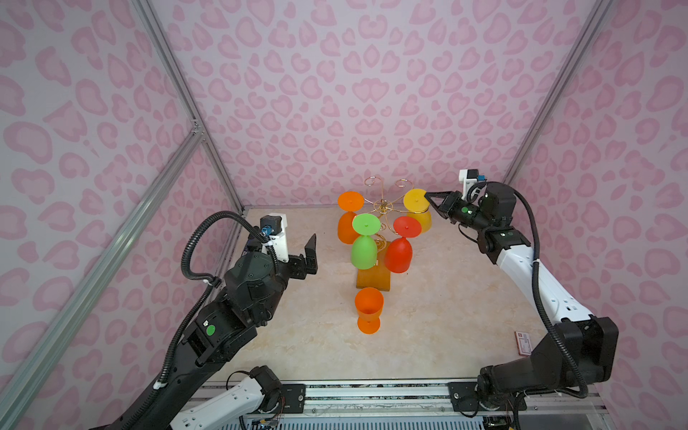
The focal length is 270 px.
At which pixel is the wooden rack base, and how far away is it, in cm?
(377, 276), 98.3 cm
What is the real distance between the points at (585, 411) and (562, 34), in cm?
105.0
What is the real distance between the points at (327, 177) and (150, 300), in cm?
73.6
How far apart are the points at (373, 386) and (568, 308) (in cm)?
55.5
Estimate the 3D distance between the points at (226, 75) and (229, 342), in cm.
81.7
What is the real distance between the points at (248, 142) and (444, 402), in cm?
107.3
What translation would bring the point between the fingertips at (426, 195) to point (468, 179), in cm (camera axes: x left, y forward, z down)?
-9.4, -6.4, -3.2
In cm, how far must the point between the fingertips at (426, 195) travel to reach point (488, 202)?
19.2
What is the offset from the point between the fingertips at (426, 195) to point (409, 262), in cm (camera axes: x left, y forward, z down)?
3.9, 4.0, 19.9
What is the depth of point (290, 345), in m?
0.847
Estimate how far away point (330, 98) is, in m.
0.906
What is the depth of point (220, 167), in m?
1.067
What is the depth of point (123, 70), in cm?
66.6
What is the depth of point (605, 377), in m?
0.435
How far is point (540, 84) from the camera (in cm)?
86.5
